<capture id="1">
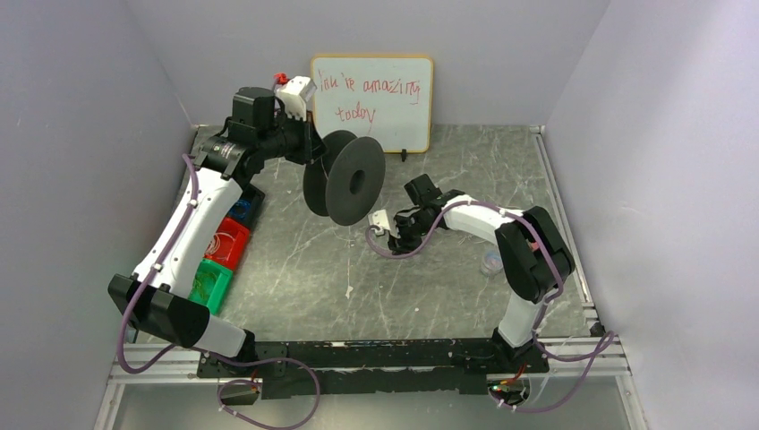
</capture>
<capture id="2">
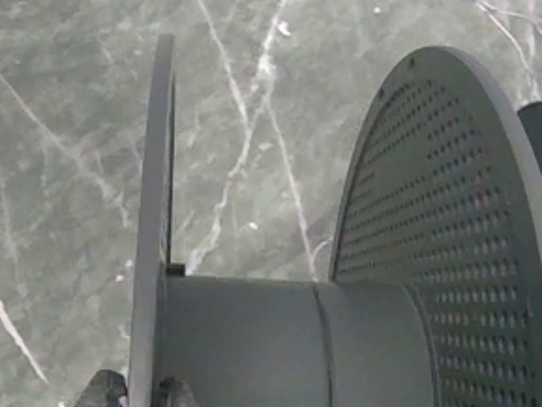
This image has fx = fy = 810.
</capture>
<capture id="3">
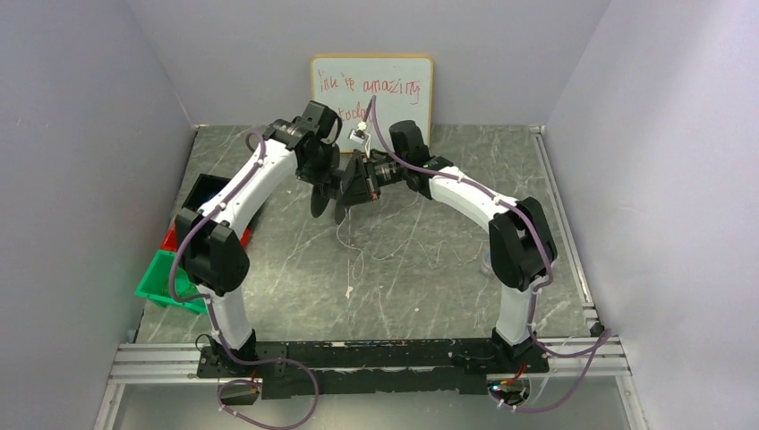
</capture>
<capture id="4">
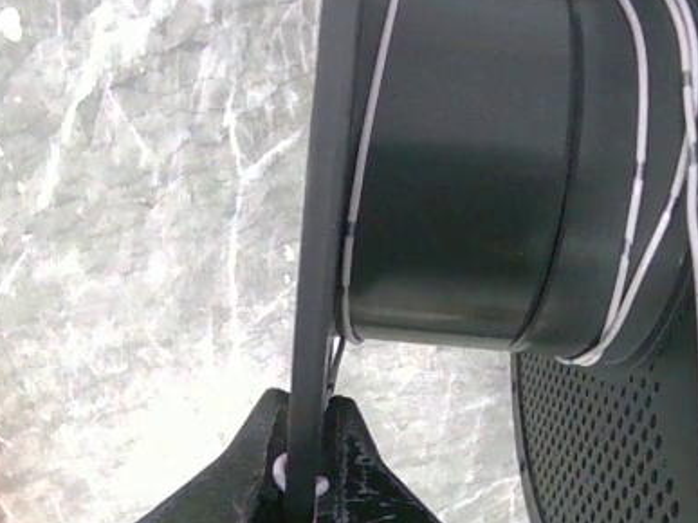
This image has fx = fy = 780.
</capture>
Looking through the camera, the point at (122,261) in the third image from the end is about 47.6 centimetres away.
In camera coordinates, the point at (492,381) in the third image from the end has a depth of 15.4 centimetres.
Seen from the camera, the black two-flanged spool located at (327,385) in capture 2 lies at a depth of 18.1 centimetres.
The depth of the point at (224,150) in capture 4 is 30.6 centimetres.
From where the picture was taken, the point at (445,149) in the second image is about 19.3 centimetres away.
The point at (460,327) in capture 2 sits 17.2 centimetres from the camera.
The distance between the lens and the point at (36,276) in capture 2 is 45.3 centimetres.
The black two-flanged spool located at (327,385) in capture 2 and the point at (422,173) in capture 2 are 5.8 centimetres apart.
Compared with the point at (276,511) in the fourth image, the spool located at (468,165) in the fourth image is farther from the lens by 4.9 centimetres.
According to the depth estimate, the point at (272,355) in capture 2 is 18.4 centimetres from the camera.
